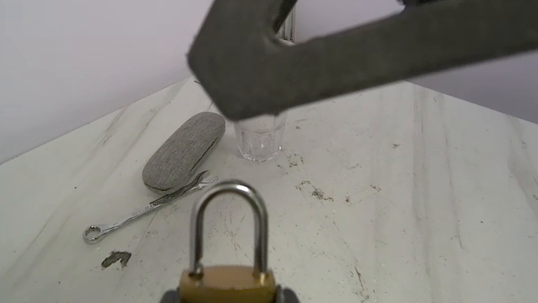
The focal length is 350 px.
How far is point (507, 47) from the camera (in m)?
0.049
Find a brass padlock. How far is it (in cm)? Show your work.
Pixel: (227, 294)
Edge pixels: (179, 283), (275, 283)
Size in pixels = 275 - 179 = 96 px
Actual size ≈ 2.5 cm
Distance = focal length * actual size / size in pixels = 350 * 2.5 / 96 = 9.1 cm
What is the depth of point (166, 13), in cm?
67.4
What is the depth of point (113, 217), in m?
0.442
